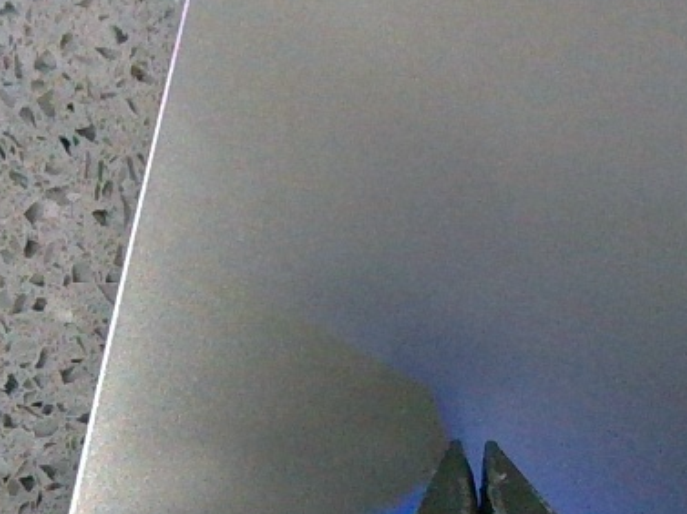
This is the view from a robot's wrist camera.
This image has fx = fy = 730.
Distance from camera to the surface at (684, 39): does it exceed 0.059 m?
yes
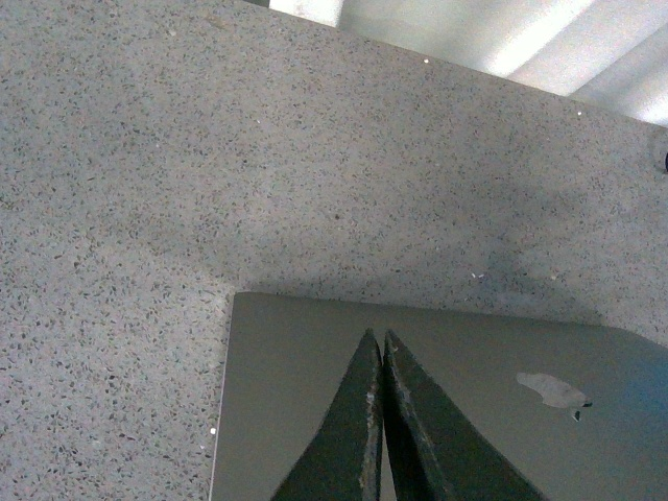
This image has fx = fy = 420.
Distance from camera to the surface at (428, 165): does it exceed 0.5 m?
no
